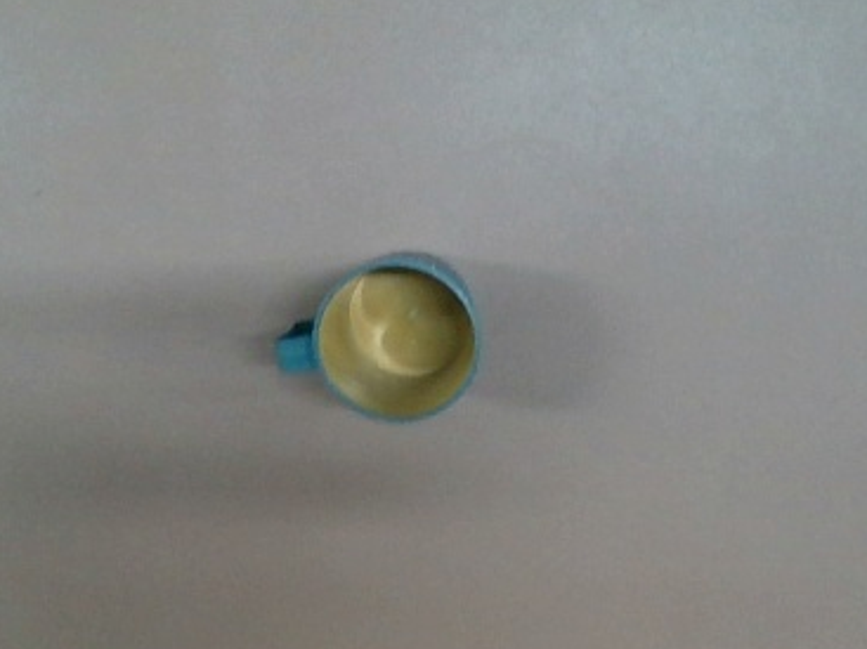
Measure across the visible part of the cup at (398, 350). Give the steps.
Actual size ≈ 9.5 cm
Edge pixels: (337, 286), (449, 404)
Size in pixels = sqrt((449 - 337)^2 + (404 - 286)^2) = 163 px
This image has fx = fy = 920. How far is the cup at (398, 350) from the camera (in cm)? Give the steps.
Distance = focal length * actual size / size in pixels = 920 * 9.5 / 163 = 53.6 cm
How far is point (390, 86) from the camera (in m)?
0.506
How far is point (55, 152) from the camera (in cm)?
52.3
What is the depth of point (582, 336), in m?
0.543
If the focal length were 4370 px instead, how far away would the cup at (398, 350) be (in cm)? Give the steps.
Distance = focal length * actual size / size in pixels = 4370 * 9.5 / 163 = 254.7 cm
